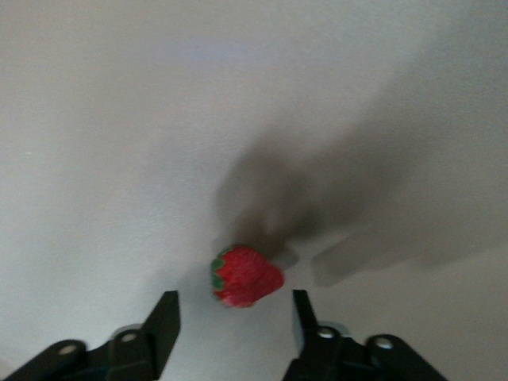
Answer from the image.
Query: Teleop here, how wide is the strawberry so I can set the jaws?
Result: Approx. 1.3 inches.
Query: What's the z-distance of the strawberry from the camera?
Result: Approx. 6.2 inches.
